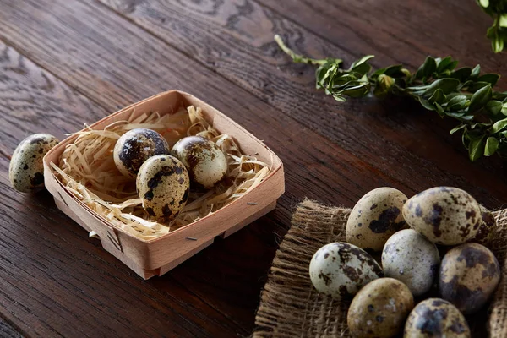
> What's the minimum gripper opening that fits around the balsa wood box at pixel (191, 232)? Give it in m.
0.107 m.
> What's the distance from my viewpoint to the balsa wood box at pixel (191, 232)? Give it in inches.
20.4 in.
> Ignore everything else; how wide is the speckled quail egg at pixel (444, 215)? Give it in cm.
2.6 cm.
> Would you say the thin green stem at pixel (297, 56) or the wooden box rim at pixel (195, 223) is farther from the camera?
The thin green stem.
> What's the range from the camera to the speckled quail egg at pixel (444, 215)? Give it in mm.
488 mm.
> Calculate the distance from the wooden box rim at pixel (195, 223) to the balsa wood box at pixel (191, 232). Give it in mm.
5 mm.
